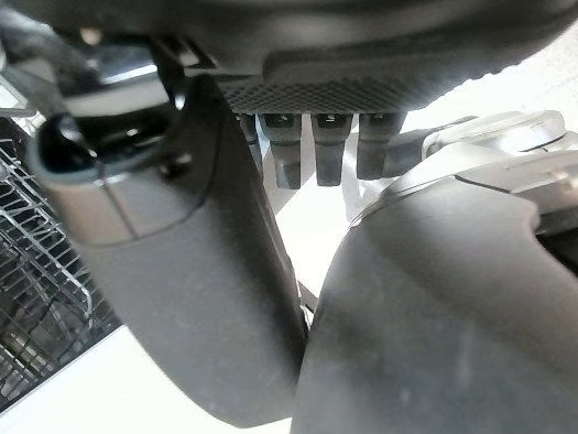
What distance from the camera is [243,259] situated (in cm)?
6.1

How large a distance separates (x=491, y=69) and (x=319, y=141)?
9.1cm

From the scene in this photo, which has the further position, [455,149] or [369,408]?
[455,149]

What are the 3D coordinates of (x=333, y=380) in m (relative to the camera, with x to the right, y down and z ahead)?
(0.008, 0.031, 0.060)

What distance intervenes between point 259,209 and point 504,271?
48mm

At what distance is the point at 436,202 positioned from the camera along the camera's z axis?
8.6cm

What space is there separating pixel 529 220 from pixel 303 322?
0.06m

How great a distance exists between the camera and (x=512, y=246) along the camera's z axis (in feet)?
0.21

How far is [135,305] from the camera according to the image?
0.200ft

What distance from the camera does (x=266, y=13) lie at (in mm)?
47

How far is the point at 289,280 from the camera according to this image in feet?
0.25

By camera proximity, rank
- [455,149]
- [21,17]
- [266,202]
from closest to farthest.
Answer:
[21,17]
[266,202]
[455,149]

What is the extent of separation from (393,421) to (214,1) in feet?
0.21

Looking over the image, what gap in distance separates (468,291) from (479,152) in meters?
0.11

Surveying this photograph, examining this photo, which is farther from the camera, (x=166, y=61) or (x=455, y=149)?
(x=455, y=149)

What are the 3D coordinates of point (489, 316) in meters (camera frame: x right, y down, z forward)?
(0.034, 0.017, 0.054)

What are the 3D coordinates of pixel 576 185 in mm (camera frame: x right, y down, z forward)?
(69, -8, 77)

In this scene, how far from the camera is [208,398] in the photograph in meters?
0.07

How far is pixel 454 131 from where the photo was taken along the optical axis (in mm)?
210

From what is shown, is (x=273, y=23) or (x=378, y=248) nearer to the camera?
(x=273, y=23)

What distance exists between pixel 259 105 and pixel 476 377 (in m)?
0.07

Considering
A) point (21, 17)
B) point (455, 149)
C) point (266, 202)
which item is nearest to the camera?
point (21, 17)

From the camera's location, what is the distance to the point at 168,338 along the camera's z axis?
66 millimetres
